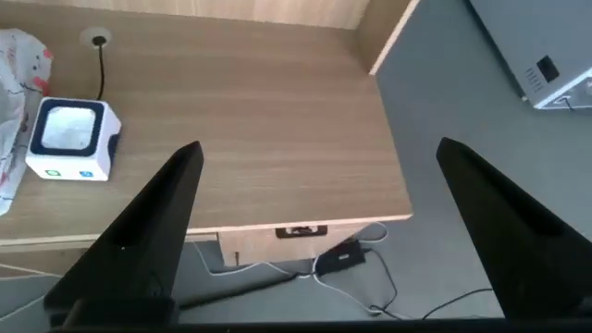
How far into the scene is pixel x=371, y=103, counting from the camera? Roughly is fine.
I'd estimate 659 millimetres.
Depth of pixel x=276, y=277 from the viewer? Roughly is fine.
Around 1152 millimetres.
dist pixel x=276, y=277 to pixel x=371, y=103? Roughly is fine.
~789 millimetres
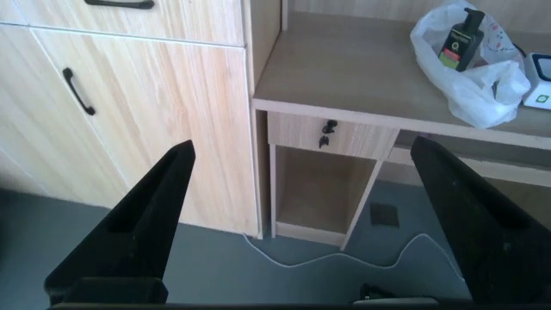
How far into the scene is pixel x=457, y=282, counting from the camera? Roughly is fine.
I'd estimate 1009 millimetres.
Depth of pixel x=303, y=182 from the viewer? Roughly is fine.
Around 1123 millimetres.
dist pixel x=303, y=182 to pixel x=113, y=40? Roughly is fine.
~787 millimetres
